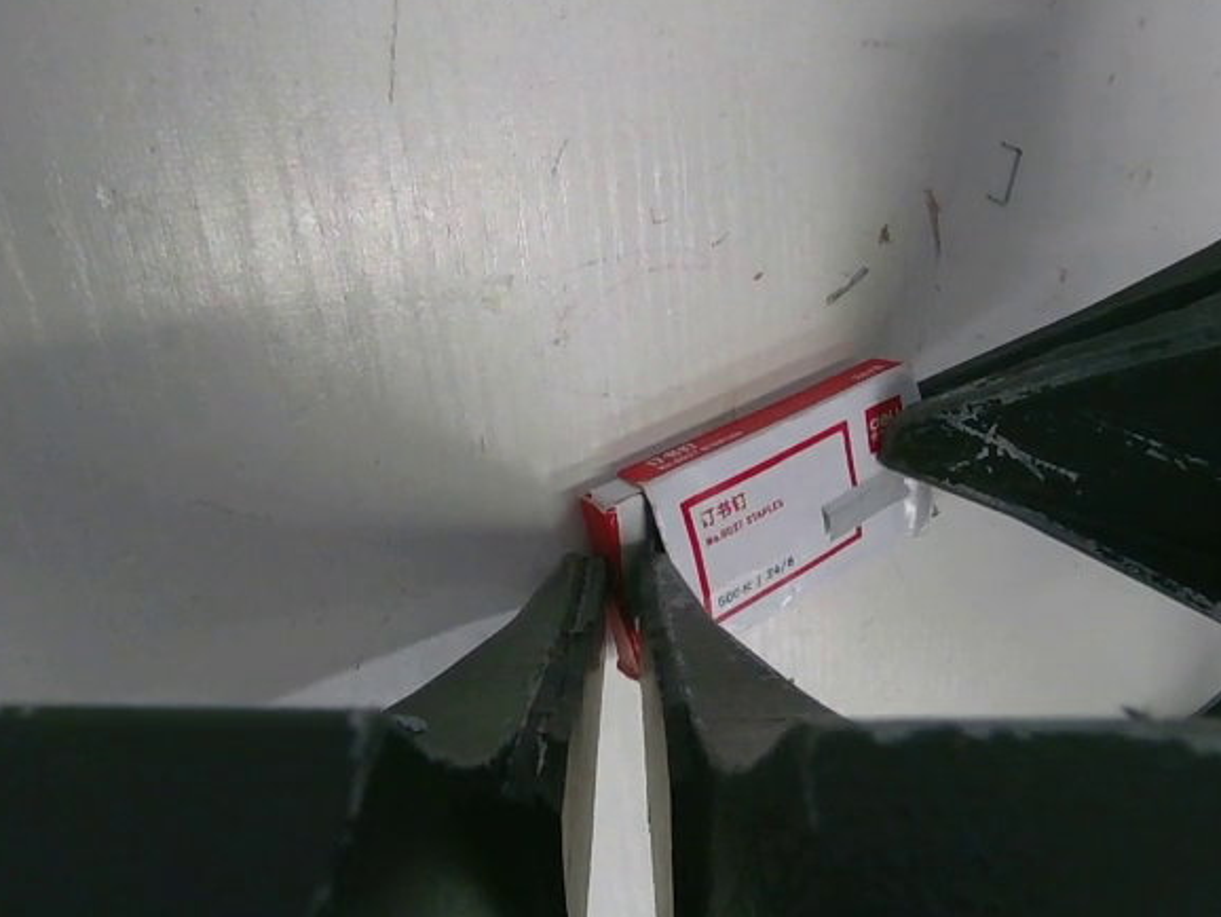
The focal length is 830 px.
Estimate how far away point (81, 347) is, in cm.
10.1
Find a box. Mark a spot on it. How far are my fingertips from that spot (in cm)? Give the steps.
Where the fingertips would meet: at (618, 569), depth ~ 14.9 cm
Box: at (778, 497), depth ~ 15.9 cm
Forward = object depth - fingertip depth = 15.9 - 14.9 = 1.0 cm
Right of the fingertips ~ 3.1 cm
Down from the fingertips ~ -1.3 cm
Total distance = sqrt(forward**2 + right**2 + down**2) = sqrt(1.0**2 + 3.1**2 + (-1.3)**2) = 3.5 cm
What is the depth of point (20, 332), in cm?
9.7
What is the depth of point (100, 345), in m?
0.102
